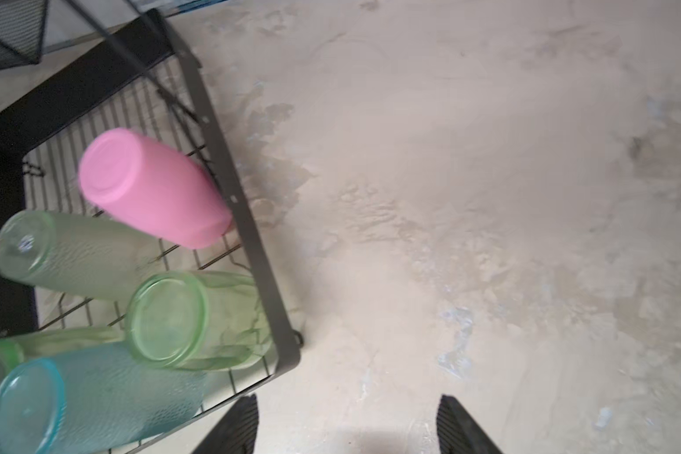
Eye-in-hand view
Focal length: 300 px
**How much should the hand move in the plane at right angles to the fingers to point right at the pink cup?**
5.7in to the left and 1.2in up.

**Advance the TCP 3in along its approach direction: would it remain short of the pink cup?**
Yes.

